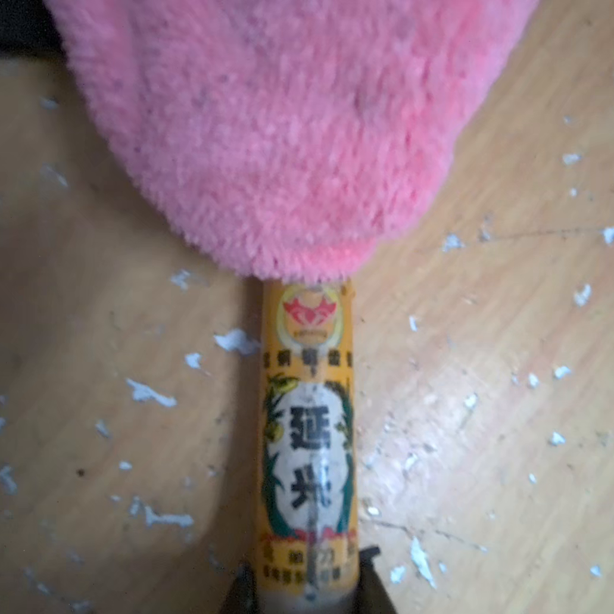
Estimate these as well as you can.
[request] How far from the tips of my gripper is the pink rag located at x=279, y=117 in cm? Answer in a sentence.
[reply] Distance is 9.5 centimetres.
